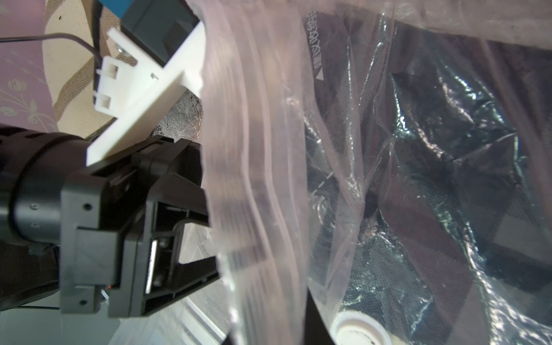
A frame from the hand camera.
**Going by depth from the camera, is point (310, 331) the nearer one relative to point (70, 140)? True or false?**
True.

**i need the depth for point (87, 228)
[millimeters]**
92 mm.

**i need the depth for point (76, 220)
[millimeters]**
90 mm.

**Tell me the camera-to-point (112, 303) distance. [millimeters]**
101 mm.

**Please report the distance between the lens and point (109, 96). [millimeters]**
113 mm.

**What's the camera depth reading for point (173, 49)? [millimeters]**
106 mm.

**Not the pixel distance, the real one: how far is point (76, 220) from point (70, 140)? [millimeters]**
66 mm.

